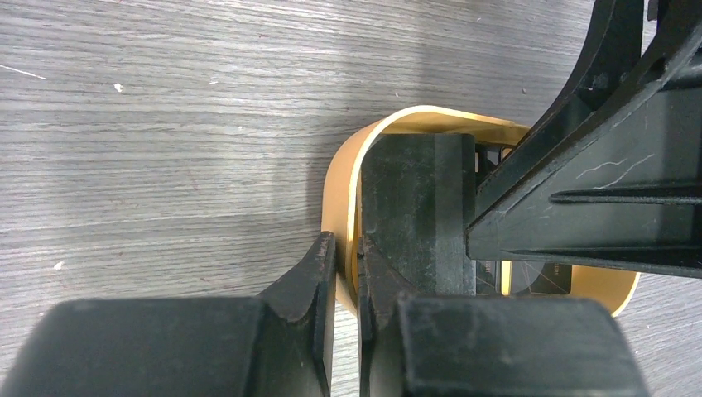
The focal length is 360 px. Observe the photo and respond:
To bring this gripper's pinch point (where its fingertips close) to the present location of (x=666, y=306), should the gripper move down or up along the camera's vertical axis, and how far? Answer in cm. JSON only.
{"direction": "down", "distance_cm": 7.0}

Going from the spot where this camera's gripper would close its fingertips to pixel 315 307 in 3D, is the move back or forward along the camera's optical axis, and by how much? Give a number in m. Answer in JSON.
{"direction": "back", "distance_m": 0.069}

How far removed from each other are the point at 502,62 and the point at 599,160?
12.8 cm

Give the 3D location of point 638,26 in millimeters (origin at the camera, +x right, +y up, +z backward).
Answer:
(118, 72, -146)

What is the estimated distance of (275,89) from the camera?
0.547ft

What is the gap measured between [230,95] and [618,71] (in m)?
0.167

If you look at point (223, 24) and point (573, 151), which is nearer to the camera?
point (573, 151)

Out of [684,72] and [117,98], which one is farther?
[117,98]

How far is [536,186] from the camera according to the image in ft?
0.406

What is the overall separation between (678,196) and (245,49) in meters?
0.172

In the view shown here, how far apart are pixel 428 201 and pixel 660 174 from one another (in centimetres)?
8.2

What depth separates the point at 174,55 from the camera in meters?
0.150

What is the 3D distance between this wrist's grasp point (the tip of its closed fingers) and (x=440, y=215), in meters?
0.048

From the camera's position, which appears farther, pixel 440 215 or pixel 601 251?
pixel 440 215

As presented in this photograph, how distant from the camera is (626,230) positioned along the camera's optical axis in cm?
12.2

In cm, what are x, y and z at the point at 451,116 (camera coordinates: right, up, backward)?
(4.4, 3.7, -15.6)

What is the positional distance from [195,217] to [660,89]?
17.2 cm

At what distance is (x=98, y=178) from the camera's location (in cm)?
13.9

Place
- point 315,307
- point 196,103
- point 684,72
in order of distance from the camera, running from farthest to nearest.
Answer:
point 196,103, point 684,72, point 315,307

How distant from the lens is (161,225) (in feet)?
0.487

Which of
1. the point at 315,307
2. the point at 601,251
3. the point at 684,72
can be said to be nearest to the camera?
the point at 315,307

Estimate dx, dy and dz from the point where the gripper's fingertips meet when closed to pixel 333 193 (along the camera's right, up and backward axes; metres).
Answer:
(-0.005, 0.021, -0.003)

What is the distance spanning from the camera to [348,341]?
18.2 centimetres

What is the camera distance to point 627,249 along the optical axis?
0.123m

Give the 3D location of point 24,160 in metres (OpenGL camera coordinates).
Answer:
(-0.120, 0.015, -0.130)

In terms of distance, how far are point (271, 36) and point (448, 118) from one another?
0.294ft

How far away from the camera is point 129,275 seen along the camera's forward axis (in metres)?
0.144
